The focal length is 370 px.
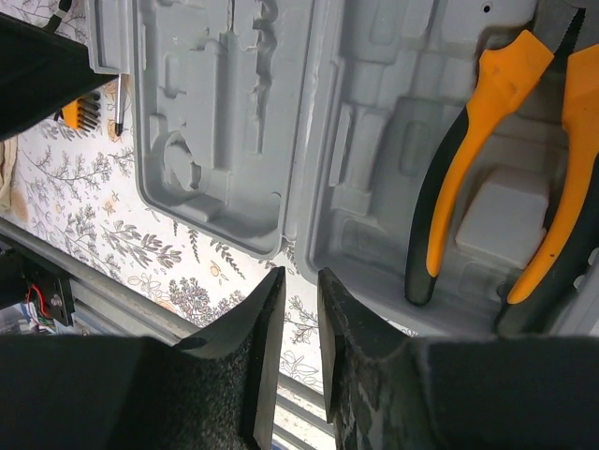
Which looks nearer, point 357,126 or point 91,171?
point 357,126

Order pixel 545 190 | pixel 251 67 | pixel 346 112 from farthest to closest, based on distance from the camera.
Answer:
pixel 251 67 → pixel 346 112 → pixel 545 190

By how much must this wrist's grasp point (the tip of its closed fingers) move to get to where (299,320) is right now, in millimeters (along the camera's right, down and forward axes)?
(-2, 38, 79)

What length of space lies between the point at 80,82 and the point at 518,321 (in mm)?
255

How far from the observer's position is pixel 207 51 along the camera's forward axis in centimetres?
18.8

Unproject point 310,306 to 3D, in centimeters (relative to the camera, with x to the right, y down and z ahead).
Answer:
(0.4, 4.6, 22.1)

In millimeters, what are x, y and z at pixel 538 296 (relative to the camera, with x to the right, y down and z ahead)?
(85, 24, 131)

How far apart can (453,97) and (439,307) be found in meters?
0.088

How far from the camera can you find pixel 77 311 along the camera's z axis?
41.1 cm

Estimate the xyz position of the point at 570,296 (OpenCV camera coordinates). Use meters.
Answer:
(0.094, 0.024, 0.127)

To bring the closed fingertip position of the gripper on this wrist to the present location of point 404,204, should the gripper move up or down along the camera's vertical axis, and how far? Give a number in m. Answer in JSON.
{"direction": "up", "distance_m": 0.030}

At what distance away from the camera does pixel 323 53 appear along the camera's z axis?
15.1cm

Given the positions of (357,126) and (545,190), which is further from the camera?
(357,126)

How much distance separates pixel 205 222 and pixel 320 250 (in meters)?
0.078

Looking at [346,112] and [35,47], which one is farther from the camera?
[35,47]

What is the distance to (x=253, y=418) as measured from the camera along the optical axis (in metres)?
0.066

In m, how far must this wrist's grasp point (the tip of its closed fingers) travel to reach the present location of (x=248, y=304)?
0.050

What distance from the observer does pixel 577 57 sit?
107 mm

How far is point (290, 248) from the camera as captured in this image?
21.7 cm

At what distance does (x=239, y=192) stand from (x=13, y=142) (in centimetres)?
31.7

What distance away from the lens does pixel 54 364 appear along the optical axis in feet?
0.108

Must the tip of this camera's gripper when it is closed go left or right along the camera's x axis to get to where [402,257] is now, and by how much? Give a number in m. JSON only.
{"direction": "right", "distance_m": 0.048}

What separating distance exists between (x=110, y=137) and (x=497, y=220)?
0.911 feet

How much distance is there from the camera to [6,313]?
0.514m

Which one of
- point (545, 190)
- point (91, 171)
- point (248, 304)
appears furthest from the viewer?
point (91, 171)

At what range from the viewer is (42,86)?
0.653ft

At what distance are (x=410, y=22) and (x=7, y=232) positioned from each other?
0.519 metres
